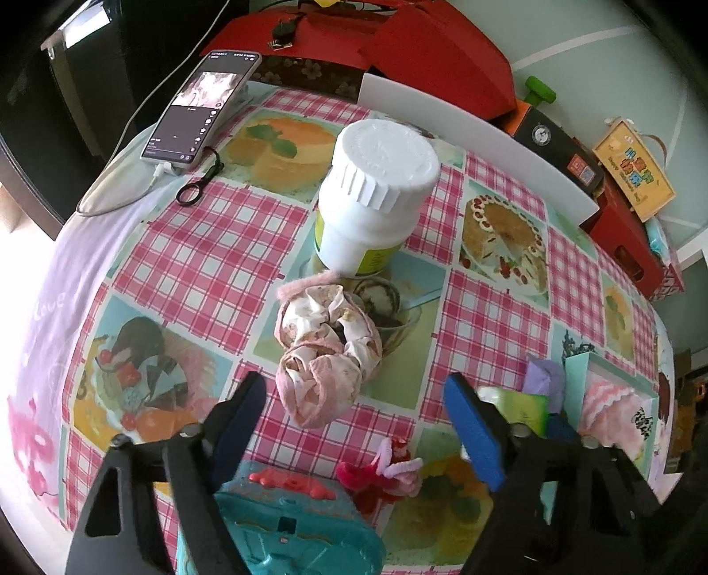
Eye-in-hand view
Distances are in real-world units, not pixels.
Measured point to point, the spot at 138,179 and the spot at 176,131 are sixty-one millimetres apart.
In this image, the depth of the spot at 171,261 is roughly one hundred sixty-nine millimetres.
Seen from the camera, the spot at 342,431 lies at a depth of one hundred fifty-eight millimetres.
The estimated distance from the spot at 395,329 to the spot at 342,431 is seventy-nine millimetres.
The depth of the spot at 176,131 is one hundred eighty-eight millimetres.
